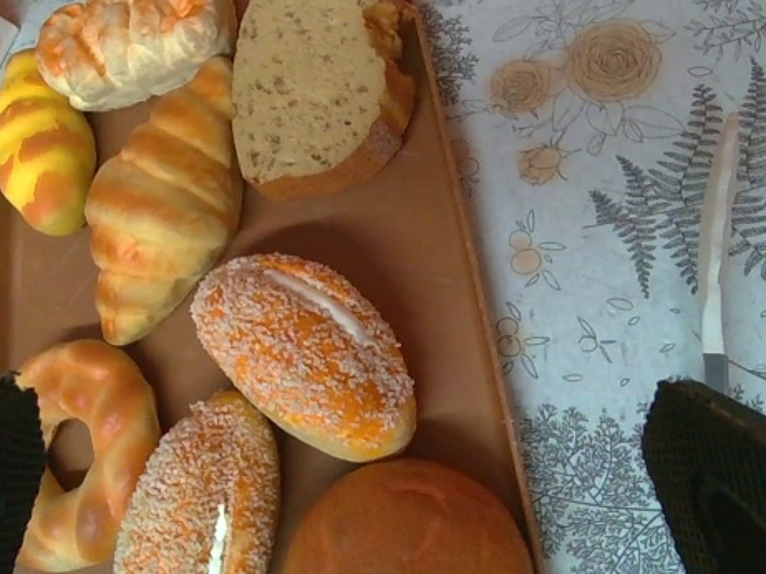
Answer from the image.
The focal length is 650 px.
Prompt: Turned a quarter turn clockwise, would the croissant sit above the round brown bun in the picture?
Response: yes

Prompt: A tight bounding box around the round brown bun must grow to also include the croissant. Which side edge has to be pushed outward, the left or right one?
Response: left

